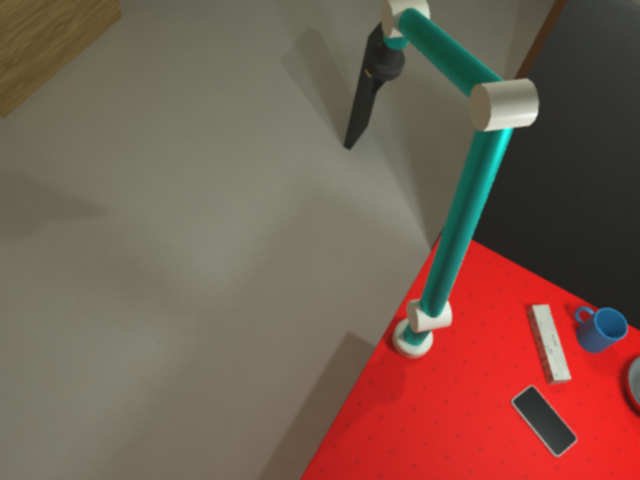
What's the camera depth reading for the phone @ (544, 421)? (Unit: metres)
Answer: 1.49 m
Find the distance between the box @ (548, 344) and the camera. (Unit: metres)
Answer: 1.56 m
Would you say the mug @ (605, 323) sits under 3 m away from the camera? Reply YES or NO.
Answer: YES
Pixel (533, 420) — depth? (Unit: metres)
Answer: 1.49 m
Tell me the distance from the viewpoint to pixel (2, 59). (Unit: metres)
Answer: 2.39 m
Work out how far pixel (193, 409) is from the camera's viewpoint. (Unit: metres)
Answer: 2.07 m
